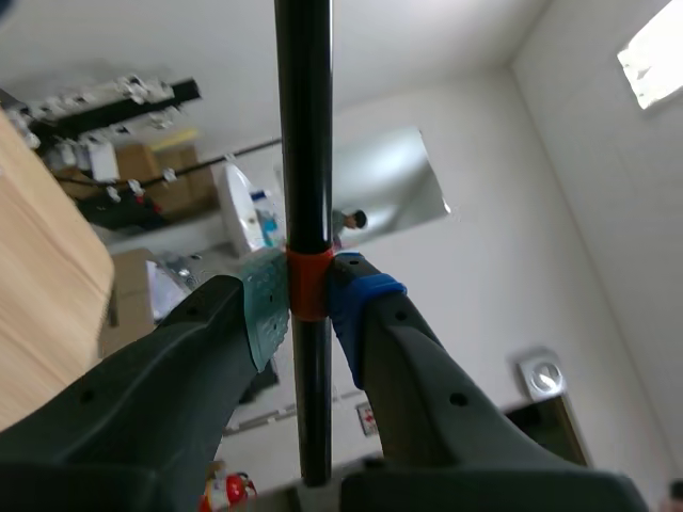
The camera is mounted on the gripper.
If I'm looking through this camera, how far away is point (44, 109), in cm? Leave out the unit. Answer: 154.8
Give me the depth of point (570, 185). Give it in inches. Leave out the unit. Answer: 95.9
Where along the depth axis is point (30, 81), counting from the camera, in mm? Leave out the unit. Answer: 1549
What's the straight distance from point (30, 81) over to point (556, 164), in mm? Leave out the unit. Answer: 2627
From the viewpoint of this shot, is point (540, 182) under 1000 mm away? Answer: no
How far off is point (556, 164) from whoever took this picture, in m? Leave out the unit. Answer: 2.493
